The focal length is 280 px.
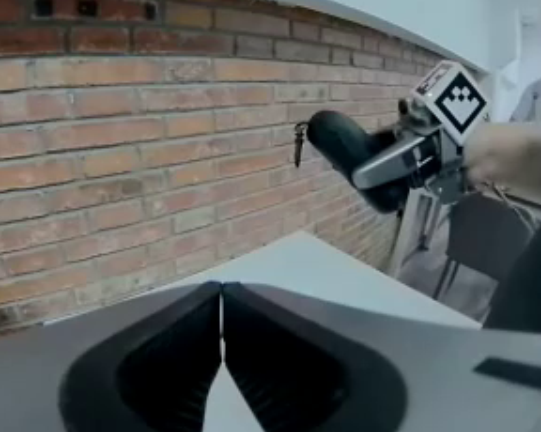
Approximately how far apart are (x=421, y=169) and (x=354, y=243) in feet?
3.515

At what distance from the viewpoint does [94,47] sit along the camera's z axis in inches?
14.66

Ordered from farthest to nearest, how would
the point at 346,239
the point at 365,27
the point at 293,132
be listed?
the point at 346,239, the point at 365,27, the point at 293,132

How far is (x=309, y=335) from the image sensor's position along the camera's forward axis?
8.0 cm

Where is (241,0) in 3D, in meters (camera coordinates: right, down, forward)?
(-0.048, -0.484, 0.522)

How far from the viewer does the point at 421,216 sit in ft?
6.923

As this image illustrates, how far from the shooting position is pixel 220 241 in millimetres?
769

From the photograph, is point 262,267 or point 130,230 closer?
point 130,230

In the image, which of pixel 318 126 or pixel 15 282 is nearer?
pixel 318 126

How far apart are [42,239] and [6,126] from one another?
0.230 metres

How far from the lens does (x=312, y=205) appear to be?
3.302 ft

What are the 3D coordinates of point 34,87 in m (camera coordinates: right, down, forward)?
(-0.390, -0.201, 0.334)

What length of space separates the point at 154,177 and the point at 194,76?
23.7 centimetres

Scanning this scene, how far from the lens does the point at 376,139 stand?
1.227ft

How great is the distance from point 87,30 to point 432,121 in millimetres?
544

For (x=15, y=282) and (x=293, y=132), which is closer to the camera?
(x=15, y=282)

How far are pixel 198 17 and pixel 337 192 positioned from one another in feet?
2.617

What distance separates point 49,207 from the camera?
1.428 feet

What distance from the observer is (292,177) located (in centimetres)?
87.2

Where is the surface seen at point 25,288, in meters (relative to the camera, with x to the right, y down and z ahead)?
(-0.485, 0.178, 0.457)

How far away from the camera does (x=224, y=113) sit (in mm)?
618

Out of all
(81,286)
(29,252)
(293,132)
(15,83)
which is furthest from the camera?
(293,132)

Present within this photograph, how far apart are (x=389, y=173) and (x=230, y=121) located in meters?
0.429
